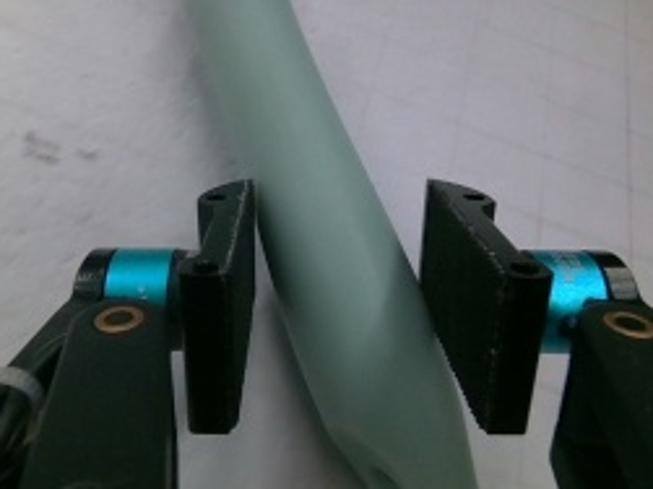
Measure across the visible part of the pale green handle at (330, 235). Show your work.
True size ≈ 2.1 cm
Edges: (269, 258), (386, 215)
Size in pixels = sqrt((386 - 269)^2 + (258 - 215)^2) = 125 px
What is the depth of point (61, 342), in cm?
6.9
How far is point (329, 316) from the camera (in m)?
0.09
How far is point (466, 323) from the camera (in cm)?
7.8
